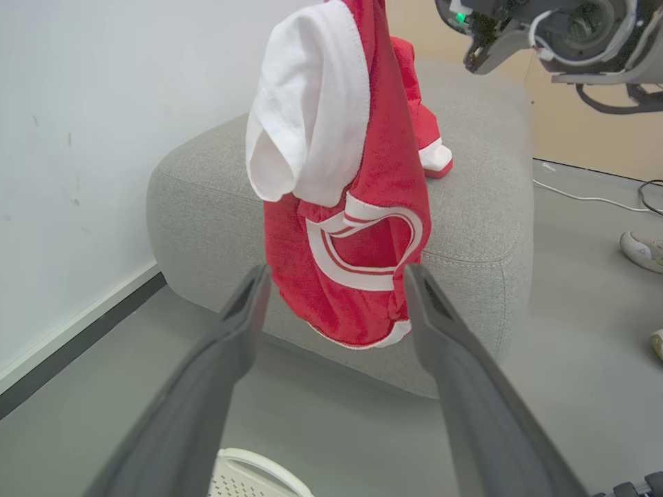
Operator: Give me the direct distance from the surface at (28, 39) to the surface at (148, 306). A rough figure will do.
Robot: Around 47 centimetres, point to point.
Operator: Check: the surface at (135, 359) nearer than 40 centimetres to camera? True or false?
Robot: false
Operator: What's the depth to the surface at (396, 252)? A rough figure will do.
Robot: That's 28 centimetres.
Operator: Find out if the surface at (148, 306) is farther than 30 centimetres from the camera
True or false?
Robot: true
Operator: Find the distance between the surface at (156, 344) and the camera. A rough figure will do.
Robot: Around 63 centimetres.
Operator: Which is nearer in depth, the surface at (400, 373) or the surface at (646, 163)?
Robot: The surface at (400, 373) is closest.
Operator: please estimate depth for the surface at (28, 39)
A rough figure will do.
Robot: Maybe 42 centimetres.
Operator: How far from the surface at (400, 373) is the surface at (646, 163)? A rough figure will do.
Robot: They're about 140 centimetres apart.
